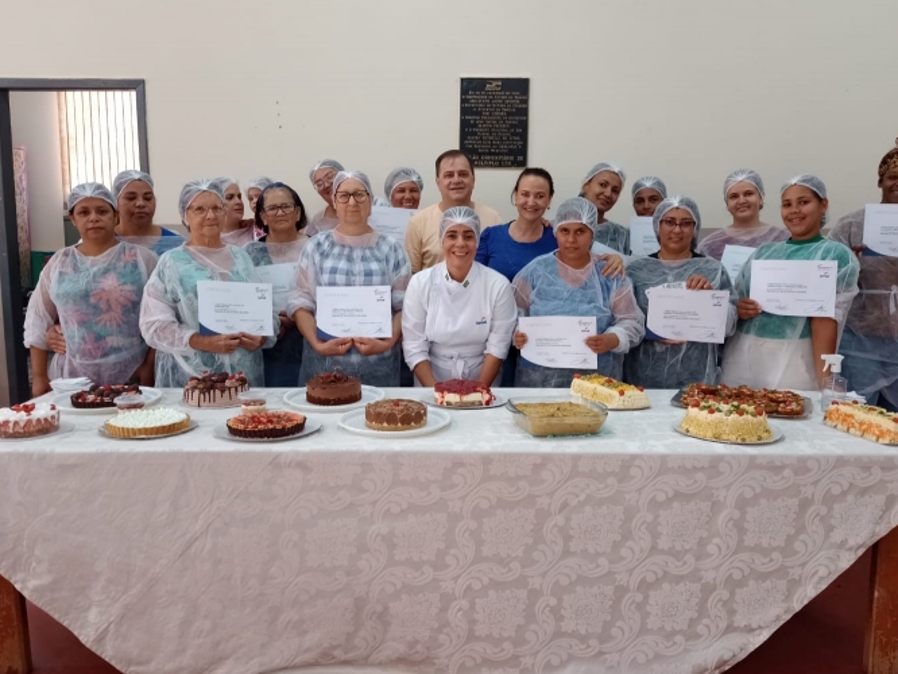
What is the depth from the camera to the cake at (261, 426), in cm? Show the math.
Edges: (226, 424), (305, 424)
True size across the view: about 28.6 cm
Apparent size = 305 - 226 = 79 px
Focal length: about 670 px
Depth = focal length * true size / apparent size = 670 * 28.6 / 79 = 242.6 cm
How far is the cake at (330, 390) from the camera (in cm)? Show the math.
Edges: (306, 388), (361, 388)
True size across the view: about 23.6 cm
Apparent size = 361 - 306 = 55 px
Depth = focal length * true size / apparent size = 670 * 23.6 / 55 = 287.5 cm
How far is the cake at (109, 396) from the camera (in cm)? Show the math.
Edges: (70, 398), (141, 393)
True size across the view: about 29.5 cm
Apparent size = sqrt((141 - 70)^2 + (398 - 393)^2) = 71 px
Depth = focal length * true size / apparent size = 670 * 29.5 / 71 = 278.4 cm
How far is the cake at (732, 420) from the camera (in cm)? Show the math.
Edges: (679, 425), (772, 431)
True size across the view: about 33.9 cm
Apparent size = sqrt((772 - 679)^2 + (431 - 425)^2) = 93 px
Depth = focal length * true size / apparent size = 670 * 33.9 / 93 = 244.2 cm
